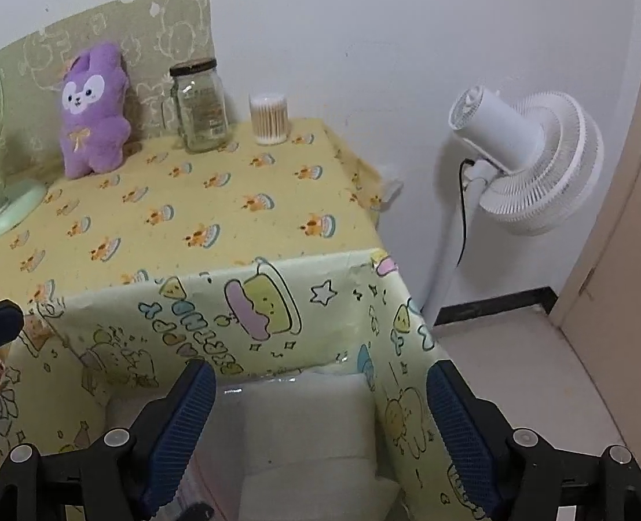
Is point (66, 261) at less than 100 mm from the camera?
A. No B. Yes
A
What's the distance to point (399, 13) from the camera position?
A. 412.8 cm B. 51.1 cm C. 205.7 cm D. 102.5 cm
B
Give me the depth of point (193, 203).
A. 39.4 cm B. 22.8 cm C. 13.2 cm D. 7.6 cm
A
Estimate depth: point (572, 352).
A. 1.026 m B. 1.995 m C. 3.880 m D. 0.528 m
A
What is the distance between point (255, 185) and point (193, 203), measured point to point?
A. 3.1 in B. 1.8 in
A
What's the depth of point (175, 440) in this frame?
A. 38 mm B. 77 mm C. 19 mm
B
